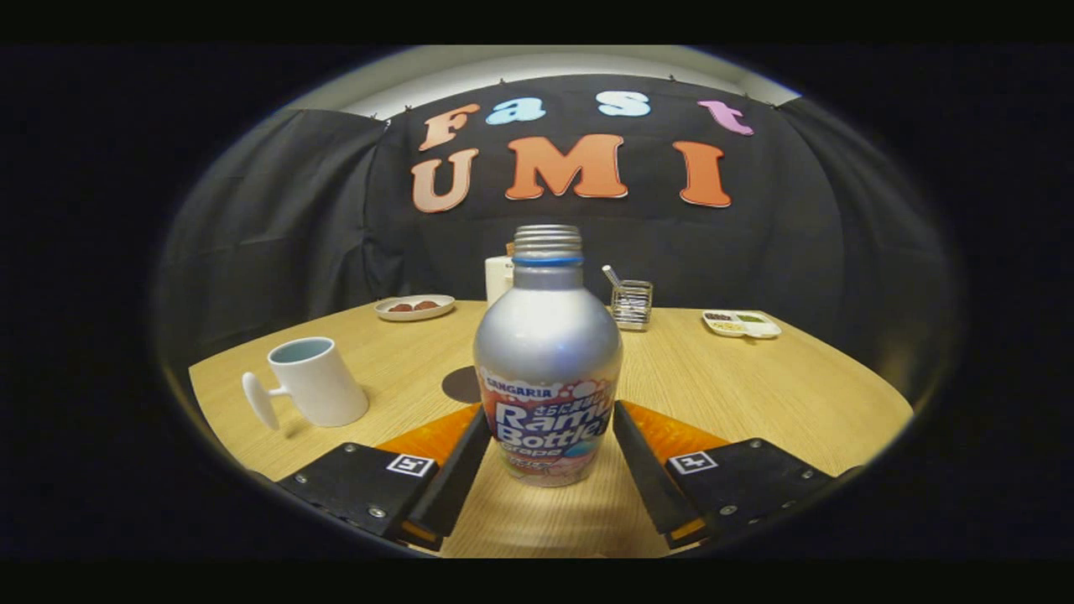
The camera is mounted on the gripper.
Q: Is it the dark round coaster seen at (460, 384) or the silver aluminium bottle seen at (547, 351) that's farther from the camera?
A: The dark round coaster is further.
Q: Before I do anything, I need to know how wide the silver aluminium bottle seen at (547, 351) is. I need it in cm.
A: Around 6.2 cm across.
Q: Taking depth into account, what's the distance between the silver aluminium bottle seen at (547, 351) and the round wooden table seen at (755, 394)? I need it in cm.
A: Estimated: 27.8 cm.
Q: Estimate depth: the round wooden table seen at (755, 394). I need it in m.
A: Around 0.227 m.
